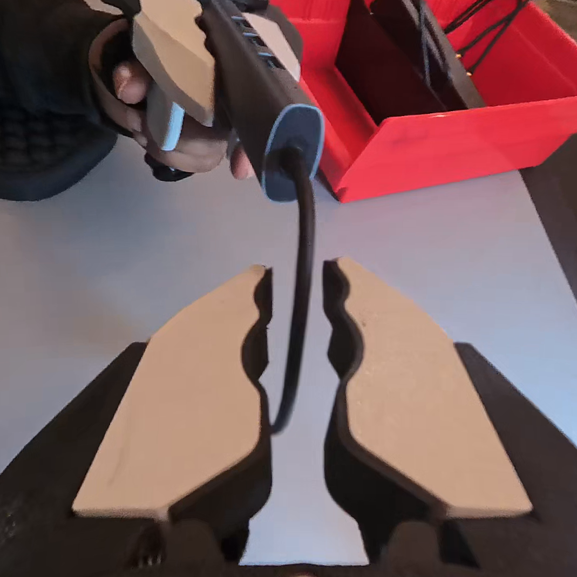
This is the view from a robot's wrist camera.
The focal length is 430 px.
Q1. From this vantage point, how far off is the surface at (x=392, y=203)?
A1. I'd estimate 40.9 centimeters.

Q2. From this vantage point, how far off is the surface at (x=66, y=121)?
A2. I'd estimate 35.1 centimeters.

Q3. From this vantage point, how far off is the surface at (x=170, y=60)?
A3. I'd estimate 16.2 centimeters.

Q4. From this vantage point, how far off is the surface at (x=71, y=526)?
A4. I'd estimate 6.1 centimeters.

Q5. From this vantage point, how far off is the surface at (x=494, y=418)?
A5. I'd estimate 7.5 centimeters.

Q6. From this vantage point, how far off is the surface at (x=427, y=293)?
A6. I'd estimate 36.3 centimeters.

